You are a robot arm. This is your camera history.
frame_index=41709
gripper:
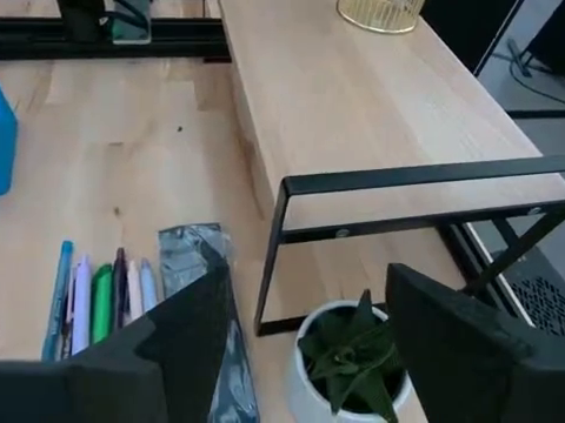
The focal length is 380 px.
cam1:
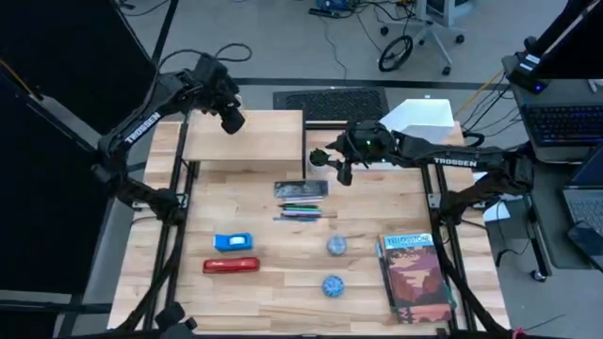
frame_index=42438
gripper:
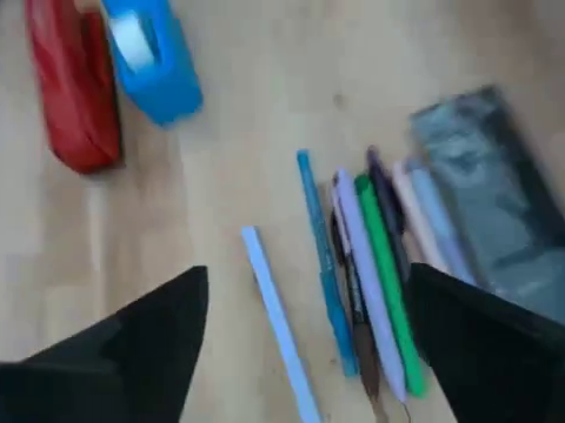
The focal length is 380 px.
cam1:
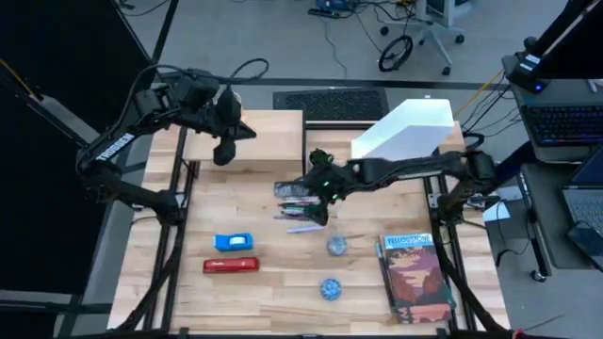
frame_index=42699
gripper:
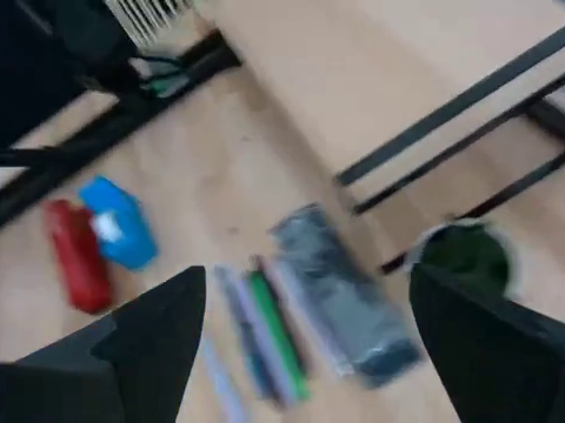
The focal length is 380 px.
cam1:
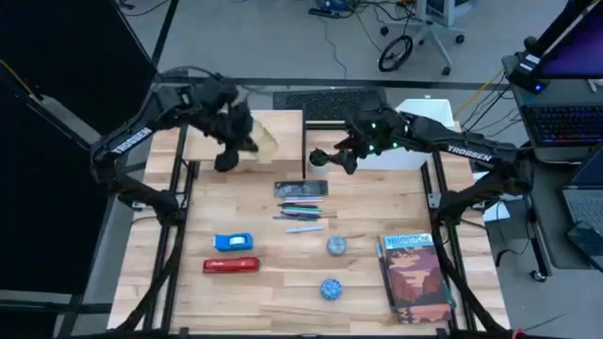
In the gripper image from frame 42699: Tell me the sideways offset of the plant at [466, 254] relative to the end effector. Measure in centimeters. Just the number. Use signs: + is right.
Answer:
12.8
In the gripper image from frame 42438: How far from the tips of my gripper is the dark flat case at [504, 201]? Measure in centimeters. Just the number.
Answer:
17.3
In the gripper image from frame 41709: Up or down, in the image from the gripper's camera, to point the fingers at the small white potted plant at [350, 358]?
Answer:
down
